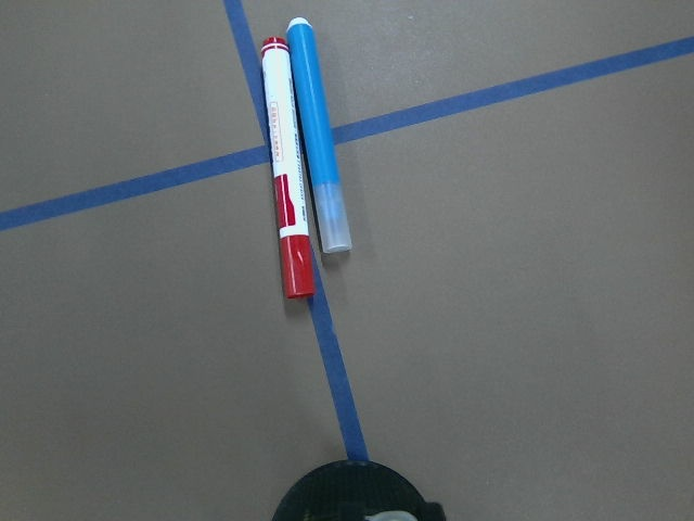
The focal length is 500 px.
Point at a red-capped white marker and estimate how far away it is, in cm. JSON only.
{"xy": [293, 221], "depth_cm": 25.7}
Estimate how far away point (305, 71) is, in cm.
27.3
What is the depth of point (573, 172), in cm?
28.0
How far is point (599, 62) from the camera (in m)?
0.293
